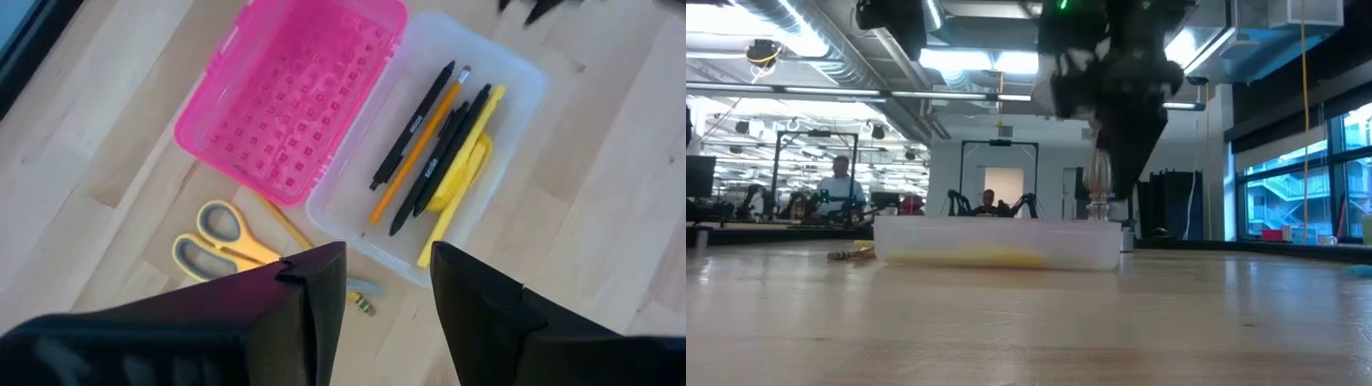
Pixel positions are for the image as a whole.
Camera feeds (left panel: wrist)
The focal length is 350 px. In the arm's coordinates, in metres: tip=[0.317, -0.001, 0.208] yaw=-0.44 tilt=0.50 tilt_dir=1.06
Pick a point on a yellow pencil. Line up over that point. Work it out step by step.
Yellow pencil: at (412, 160)
Where the gripper would land: (349, 252)
Error right in the image ≈ 0.060 m
Error up in the image ≈ 0.084 m
Image right, in the arm's axes = (cos(yaw), sin(yaw)) = (cos(-0.44), sin(-0.44)) = (0.905, -0.426)
Image up, in the arm's axes = (-sin(yaw), cos(yaw)) = (0.426, 0.905)
Move = error right × image right + error up × image up = 0.060 × (0.905, -0.426) + 0.084 × (0.426, 0.905) = (0.090, 0.050) m
New position = tip + move = (0.317, -0.001) + (0.090, 0.050) = (0.407, 0.049) m
Length of the move = √(0.090² + 0.050²) = 0.103 m
Lined up already (within 0.02 m)? 0.103 ≥ 0.02, so no
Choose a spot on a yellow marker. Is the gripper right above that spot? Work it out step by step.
Yellow marker: at (465, 176)
Where the gripper would land: (349, 252)
Error right in the image ≈ 0.109 m
Error up in the image ≈ 0.069 m
Image right, in the arm's axes = (cos(yaw), sin(yaw)) = (cos(-0.44), sin(-0.44)) = (0.905, -0.426)
Image up, in the arm's axes = (-sin(yaw), cos(yaw)) = (0.426, 0.905)
Move = error right × image right + error up × image up = 0.109 × (0.905, -0.426) + 0.069 × (0.426, 0.905) = (0.128, 0.016) m
New position = tip + move = (0.317, -0.001) + (0.128, 0.016) = (0.445, 0.015) m
Length of the move = √(0.128² + 0.016²) = 0.129 m
Lined up (within 0.02 m)? 0.129 ≥ 0.02, so no
